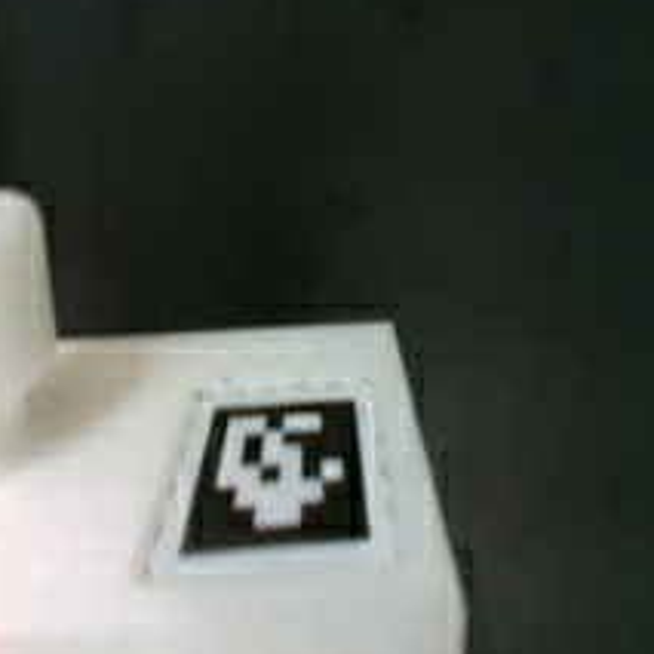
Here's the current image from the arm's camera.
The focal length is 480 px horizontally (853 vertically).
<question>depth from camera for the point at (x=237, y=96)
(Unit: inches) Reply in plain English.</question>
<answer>Seen from the camera, the point at (x=237, y=96) lies at a depth of 4.8 in.</answer>
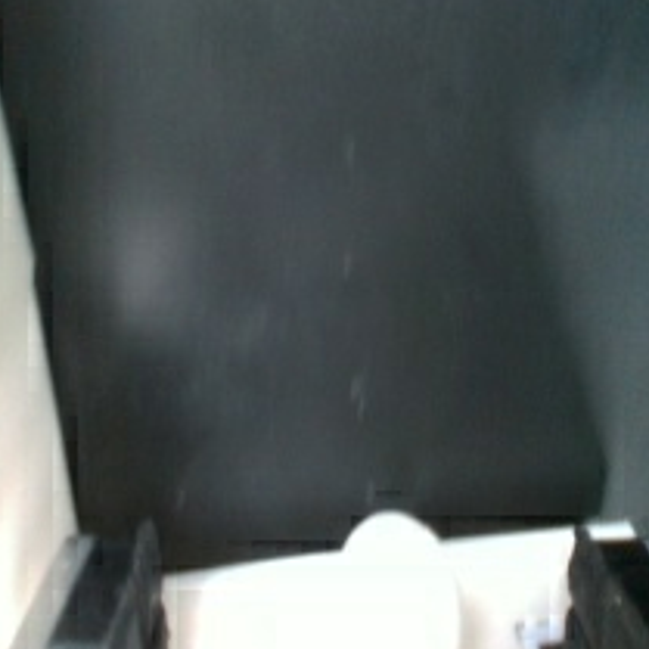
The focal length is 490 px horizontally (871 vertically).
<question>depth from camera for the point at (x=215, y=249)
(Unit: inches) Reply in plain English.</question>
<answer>Seen from the camera, the point at (x=215, y=249) lies at a depth of 3.4 in.</answer>
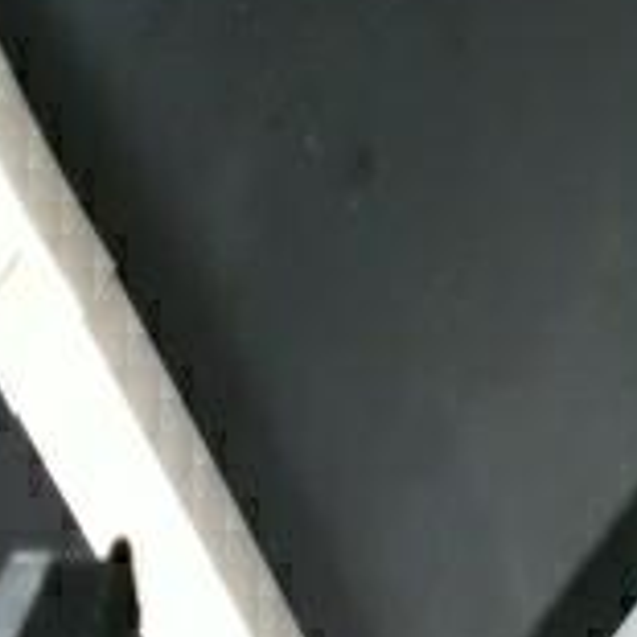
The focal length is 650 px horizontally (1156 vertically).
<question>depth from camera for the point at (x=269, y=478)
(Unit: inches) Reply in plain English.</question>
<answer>Seen from the camera, the point at (x=269, y=478) lies at a depth of 7.8 in.</answer>
